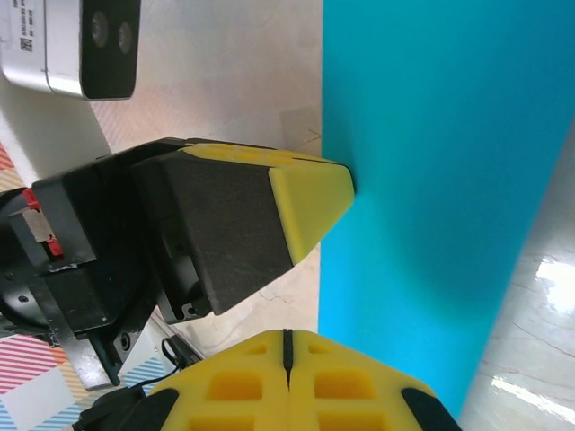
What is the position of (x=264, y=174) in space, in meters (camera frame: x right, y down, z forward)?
(-0.006, -0.013, 0.112)

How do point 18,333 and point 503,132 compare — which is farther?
point 18,333

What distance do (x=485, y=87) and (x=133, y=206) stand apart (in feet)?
0.367

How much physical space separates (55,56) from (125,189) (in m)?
0.043

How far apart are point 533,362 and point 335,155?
97mm

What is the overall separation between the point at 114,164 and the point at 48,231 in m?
0.030

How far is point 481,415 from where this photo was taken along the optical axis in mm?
132

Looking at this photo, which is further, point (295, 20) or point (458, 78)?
point (295, 20)

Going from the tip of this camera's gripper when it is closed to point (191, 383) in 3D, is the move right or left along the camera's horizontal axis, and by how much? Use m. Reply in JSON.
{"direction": "left", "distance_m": 0.018}

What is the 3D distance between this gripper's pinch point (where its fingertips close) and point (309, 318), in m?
0.117

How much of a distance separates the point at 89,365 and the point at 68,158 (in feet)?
0.223

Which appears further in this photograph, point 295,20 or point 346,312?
point 346,312

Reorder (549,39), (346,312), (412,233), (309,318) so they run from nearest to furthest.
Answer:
(549,39)
(412,233)
(346,312)
(309,318)

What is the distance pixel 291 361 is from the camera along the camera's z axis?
0.237 ft

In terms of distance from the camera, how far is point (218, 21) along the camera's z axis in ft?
0.569

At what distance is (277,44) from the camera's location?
0.148 m

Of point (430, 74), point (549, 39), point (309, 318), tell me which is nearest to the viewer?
point (549, 39)

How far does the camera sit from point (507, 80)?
0.088 m

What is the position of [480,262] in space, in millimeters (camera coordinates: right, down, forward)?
(63, 15, 111)

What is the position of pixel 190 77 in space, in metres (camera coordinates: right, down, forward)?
(-0.057, -0.086, 0.216)

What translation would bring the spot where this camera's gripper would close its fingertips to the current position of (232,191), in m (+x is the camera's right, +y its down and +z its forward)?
(-0.018, -0.043, 0.021)

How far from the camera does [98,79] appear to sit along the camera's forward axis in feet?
0.376

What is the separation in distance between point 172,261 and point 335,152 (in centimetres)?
7.7

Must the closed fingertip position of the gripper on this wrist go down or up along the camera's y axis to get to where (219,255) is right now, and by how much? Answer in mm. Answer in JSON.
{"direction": "up", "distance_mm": 22}

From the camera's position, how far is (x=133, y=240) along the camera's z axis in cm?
11.8

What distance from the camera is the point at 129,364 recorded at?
701mm

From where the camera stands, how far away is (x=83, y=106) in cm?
12.8
